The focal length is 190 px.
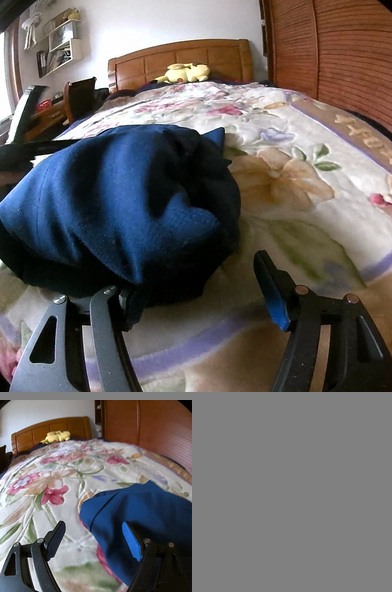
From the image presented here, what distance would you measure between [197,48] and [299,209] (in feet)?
6.071

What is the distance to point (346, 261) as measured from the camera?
0.383 feet

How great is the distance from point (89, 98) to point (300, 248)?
5.702ft

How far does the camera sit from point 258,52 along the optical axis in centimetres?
138.7

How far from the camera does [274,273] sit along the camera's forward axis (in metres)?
0.082

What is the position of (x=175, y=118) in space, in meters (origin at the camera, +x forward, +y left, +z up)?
(0.567, 0.069, 0.252)

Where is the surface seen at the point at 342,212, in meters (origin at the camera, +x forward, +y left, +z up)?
(0.165, -0.167, -0.017)

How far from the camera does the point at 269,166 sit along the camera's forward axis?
0.266 m

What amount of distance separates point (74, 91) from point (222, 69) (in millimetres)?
1286

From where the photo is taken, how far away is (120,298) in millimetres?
69

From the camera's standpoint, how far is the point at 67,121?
4.381 ft

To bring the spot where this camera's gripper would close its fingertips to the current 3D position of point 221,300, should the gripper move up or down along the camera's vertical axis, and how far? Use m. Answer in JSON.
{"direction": "down", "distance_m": 0.031}

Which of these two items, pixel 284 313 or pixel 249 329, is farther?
pixel 249 329

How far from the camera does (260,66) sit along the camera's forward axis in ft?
4.813

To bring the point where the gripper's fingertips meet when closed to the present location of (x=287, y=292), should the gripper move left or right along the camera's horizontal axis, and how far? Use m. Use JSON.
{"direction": "right", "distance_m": 0.034}

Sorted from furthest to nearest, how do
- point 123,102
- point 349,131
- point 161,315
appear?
point 123,102
point 349,131
point 161,315

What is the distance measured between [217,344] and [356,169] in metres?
0.319

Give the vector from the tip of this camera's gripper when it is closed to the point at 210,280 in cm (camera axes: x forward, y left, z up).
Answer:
(0.7, -0.4, -2.2)

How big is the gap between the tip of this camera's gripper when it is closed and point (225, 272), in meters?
0.025

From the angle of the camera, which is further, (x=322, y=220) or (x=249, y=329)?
(x=322, y=220)

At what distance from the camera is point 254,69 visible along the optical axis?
1490 mm

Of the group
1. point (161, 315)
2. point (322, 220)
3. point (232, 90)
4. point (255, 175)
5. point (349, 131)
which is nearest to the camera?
point (161, 315)

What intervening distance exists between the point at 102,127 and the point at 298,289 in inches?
33.12

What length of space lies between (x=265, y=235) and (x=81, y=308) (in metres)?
0.155

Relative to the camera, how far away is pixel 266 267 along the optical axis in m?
0.087

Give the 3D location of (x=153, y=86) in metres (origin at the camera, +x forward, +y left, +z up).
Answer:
(1.348, 0.370, 0.929)

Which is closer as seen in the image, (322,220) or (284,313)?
(284,313)
